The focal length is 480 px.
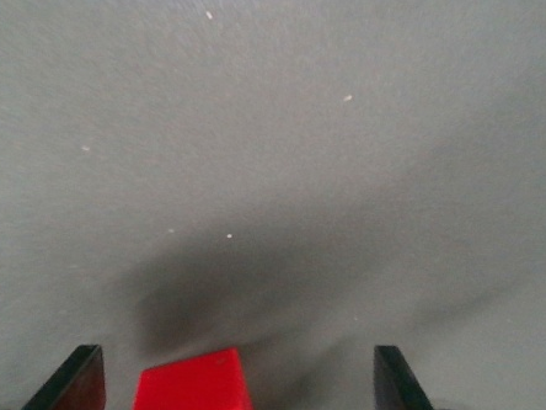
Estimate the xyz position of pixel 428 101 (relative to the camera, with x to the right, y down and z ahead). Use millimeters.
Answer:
(52, -35, 160)

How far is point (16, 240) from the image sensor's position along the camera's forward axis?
0.151 meters

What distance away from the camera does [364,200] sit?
0.165 m

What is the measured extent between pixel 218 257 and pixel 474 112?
100mm

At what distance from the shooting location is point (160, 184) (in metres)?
0.153

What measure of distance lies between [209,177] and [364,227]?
5.6 cm

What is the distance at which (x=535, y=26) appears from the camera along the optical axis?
0.159 meters

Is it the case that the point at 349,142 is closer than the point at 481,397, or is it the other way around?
the point at 349,142

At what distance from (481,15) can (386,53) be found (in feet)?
0.112

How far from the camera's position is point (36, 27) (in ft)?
0.450

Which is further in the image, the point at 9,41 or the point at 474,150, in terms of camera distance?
the point at 474,150

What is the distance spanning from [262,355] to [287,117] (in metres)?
0.085

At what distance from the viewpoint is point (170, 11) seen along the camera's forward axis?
142mm

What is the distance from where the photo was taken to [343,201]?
164mm

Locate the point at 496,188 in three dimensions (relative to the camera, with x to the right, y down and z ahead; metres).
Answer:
(0.079, -0.006, 0.171)

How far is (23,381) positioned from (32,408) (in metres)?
0.055

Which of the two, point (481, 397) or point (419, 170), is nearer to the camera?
point (419, 170)

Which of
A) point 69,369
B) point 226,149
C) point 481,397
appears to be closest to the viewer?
point 69,369

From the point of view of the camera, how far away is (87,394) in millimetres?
138

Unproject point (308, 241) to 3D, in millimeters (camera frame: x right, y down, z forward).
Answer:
(12, 13, 165)

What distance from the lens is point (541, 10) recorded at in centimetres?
15.8

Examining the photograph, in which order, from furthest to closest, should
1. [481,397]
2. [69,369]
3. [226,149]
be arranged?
[481,397]
[226,149]
[69,369]
